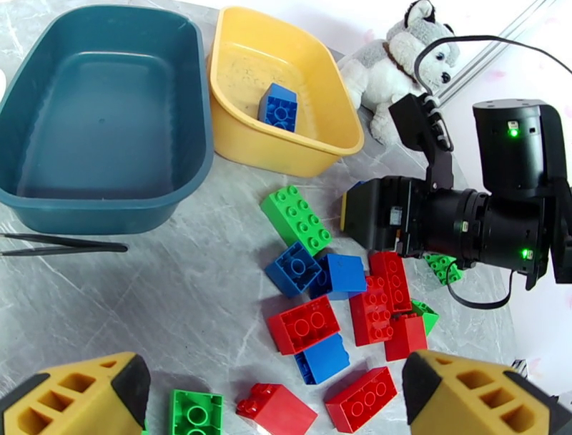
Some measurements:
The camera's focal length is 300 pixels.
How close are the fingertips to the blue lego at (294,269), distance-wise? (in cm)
15.4 centimetres

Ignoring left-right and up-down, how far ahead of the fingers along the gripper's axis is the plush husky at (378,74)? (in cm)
36.3 centimetres

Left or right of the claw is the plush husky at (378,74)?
Right

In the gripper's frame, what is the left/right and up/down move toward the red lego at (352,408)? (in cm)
Right by 5.9 centimetres and down by 14.5 centimetres

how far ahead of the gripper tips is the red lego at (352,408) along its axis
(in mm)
55 millimetres

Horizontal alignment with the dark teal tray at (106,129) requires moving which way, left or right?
Left

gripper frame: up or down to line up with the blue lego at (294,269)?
Down

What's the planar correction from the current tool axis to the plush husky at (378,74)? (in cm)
Right by 14.0 centimetres and up by 10.2 centimetres

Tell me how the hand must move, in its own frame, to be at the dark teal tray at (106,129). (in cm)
Left by 15.2 centimetres, up by 5.7 centimetres and forward by 17.7 centimetres

